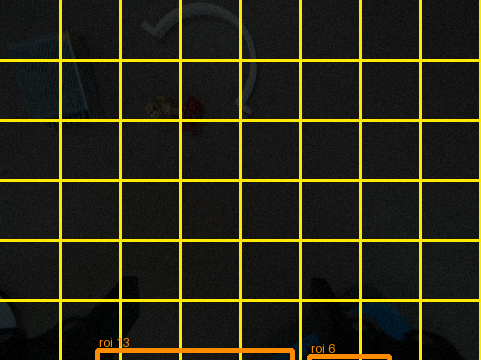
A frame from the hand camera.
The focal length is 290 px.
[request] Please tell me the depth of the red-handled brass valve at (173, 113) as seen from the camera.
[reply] Depth: 430 millimetres.
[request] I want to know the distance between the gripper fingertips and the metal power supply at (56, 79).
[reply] About 434 millimetres from the metal power supply at (56, 79).
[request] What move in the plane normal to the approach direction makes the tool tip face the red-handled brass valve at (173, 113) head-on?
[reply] The move is 92 millimetres to the left and 141 millimetres up.
